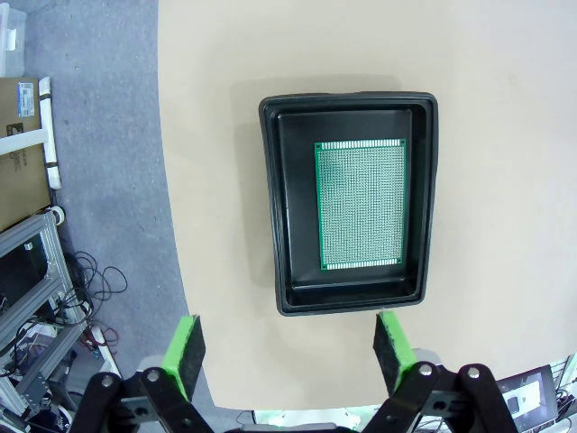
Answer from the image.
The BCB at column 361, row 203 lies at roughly 28 cm from the camera.
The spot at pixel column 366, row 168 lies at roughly 27 cm from the camera.
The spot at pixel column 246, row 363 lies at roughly 35 cm from the camera.
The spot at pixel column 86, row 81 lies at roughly 102 cm from the camera.
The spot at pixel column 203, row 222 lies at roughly 29 cm from the camera.
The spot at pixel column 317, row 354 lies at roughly 35 cm from the camera.
